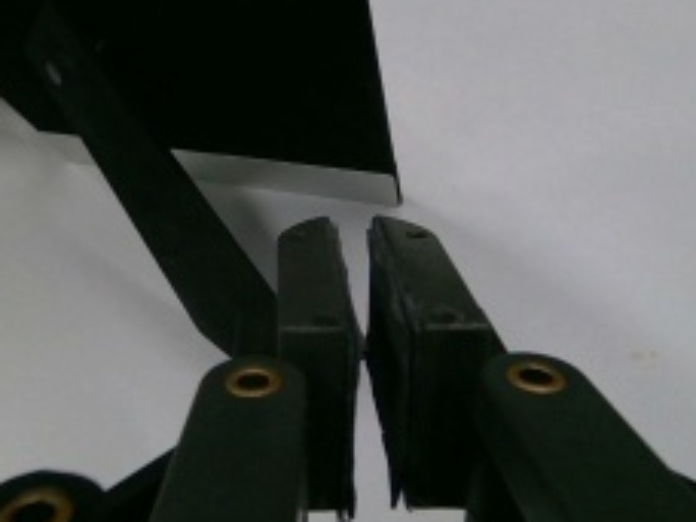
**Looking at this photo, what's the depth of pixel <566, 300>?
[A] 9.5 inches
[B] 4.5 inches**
A

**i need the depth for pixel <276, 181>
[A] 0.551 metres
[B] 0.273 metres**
B

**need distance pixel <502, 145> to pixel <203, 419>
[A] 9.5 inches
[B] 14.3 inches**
A

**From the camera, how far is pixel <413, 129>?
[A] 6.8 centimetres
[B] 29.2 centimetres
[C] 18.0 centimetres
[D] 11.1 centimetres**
B

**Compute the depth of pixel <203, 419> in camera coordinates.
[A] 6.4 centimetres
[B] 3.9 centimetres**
A

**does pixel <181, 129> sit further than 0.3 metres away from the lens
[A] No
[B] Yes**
A

